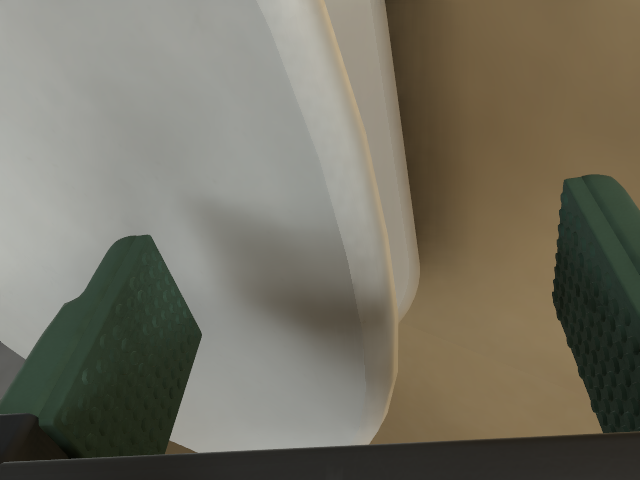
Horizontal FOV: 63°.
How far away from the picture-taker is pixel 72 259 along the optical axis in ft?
0.77

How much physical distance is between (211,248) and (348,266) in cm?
5.1

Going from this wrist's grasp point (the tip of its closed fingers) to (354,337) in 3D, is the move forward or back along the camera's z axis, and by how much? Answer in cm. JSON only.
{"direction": "forward", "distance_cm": 2.1}

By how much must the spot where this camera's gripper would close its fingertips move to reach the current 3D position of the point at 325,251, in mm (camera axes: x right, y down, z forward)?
(-7, -4, 2)

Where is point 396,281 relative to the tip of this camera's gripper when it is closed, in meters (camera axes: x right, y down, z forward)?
(0.047, 0.023, 0.248)

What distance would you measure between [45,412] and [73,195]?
0.12 m

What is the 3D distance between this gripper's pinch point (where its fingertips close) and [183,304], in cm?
4.7

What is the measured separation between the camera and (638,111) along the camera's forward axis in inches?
10.78

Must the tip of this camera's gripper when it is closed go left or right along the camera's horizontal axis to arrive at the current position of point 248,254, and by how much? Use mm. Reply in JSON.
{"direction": "left", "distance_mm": 30}

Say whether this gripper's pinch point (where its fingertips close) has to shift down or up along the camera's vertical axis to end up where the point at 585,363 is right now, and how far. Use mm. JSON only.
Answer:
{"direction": "down", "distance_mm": 19}

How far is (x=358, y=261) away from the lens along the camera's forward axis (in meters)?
0.13

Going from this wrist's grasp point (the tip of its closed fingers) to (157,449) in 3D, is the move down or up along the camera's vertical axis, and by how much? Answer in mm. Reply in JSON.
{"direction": "down", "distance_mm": 41}

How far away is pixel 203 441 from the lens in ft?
1.02

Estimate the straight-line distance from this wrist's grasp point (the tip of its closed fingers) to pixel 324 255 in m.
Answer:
0.009

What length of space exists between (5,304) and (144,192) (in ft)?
0.85

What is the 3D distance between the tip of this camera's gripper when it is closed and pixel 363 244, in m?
0.007

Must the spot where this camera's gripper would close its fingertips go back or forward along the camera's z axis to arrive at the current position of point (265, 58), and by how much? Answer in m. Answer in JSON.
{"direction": "back", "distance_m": 0.027}

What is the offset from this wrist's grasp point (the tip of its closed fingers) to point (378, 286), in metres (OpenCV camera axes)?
(0.006, 0.005, 0.005)

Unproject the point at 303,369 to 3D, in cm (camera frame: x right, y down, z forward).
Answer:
(-0.6, 4.5, 18.2)

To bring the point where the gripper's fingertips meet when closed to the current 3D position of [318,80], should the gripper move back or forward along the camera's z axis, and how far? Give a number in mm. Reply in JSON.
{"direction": "back", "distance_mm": 27}
